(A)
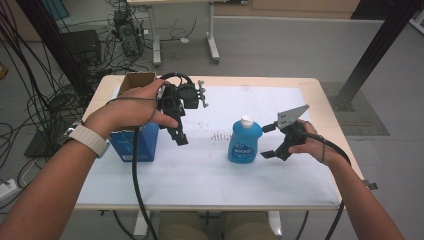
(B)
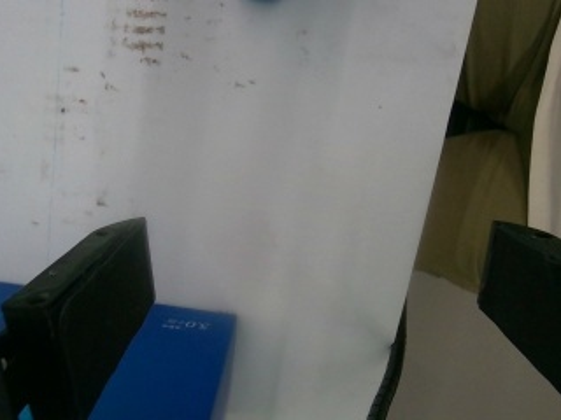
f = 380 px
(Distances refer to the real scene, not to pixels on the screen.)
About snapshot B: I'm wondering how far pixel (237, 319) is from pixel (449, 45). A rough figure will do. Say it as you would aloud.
two hundred seventy-two millimetres
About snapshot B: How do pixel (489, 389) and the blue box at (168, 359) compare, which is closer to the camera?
the blue box at (168, 359)
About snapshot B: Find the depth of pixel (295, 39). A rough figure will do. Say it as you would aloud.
two hundred eighty-one millimetres
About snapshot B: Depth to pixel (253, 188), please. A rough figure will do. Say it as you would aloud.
three hundred millimetres
